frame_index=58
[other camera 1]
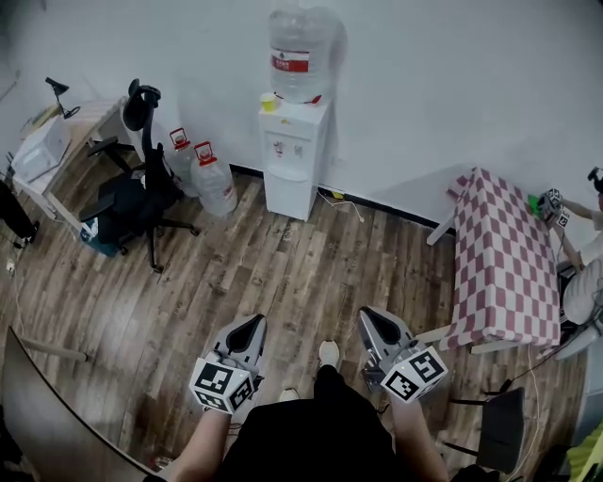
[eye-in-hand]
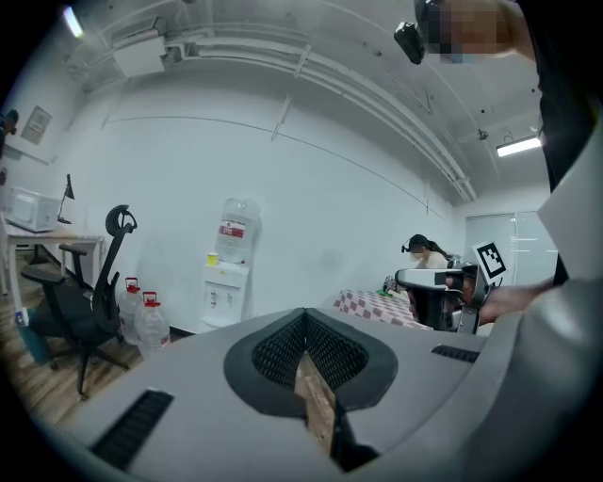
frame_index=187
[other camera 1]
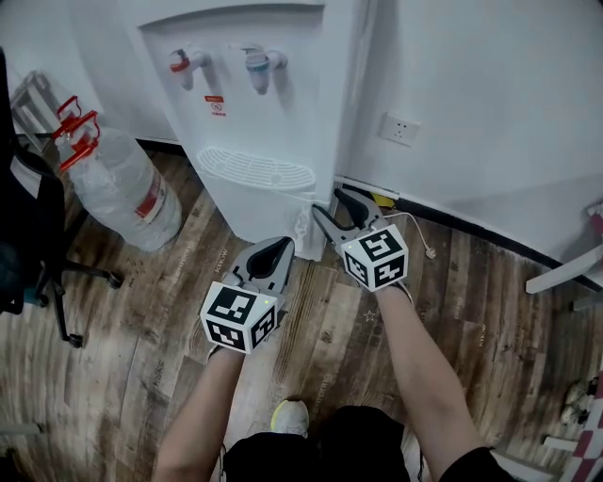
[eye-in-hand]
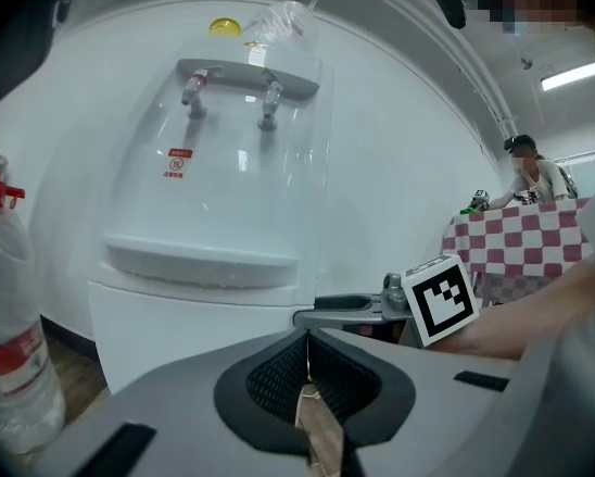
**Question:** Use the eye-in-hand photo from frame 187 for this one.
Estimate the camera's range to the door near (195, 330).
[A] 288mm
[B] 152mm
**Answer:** [B] 152mm

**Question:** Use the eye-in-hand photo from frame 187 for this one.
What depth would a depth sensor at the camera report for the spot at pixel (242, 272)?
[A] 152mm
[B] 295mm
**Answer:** [A] 152mm

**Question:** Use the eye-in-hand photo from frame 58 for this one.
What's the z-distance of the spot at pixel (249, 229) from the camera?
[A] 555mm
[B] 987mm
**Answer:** [B] 987mm

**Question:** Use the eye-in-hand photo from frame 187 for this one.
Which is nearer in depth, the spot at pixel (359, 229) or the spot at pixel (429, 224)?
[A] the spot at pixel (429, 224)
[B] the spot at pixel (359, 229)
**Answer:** [B] the spot at pixel (359, 229)

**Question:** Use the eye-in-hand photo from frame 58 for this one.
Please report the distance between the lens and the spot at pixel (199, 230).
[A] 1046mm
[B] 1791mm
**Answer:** [A] 1046mm

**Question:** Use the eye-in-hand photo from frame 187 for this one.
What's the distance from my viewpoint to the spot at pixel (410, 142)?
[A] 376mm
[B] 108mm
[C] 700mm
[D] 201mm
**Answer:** [C] 700mm

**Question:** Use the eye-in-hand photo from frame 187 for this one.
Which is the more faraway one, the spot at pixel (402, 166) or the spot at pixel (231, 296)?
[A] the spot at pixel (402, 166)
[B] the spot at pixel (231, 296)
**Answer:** [A] the spot at pixel (402, 166)

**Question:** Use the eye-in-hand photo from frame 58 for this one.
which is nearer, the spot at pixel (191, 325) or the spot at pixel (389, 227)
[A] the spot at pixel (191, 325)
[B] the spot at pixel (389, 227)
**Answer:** [A] the spot at pixel (191, 325)

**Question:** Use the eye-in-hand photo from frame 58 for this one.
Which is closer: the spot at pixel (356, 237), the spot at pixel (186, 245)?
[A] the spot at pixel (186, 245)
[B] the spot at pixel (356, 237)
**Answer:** [A] the spot at pixel (186, 245)

